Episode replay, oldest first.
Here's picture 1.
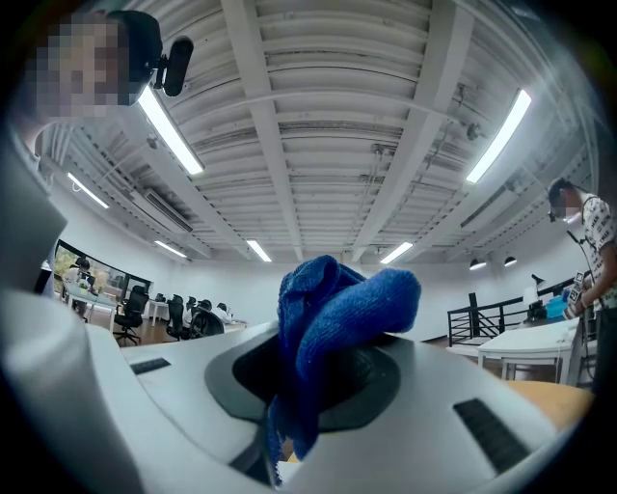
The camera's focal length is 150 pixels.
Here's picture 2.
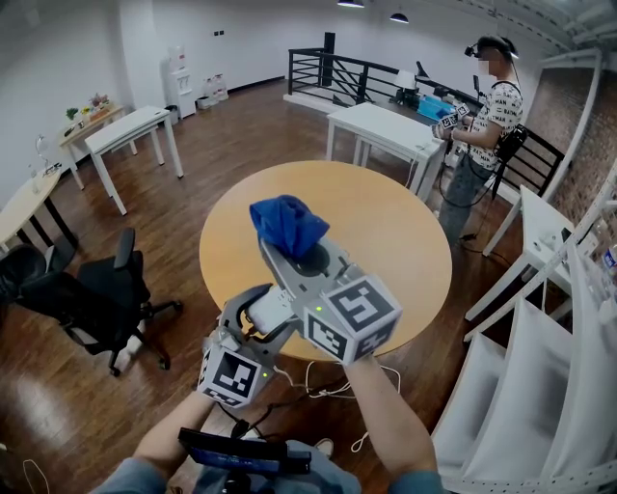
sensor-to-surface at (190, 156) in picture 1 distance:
1.0 m
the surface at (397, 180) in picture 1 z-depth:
1.6 m
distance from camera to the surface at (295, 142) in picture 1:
1.5 m
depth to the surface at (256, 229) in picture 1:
3.3 m
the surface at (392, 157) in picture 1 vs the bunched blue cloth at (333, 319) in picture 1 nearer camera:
the bunched blue cloth at (333, 319) in picture 1
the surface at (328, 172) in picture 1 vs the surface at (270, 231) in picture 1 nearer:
the surface at (328, 172) in picture 1
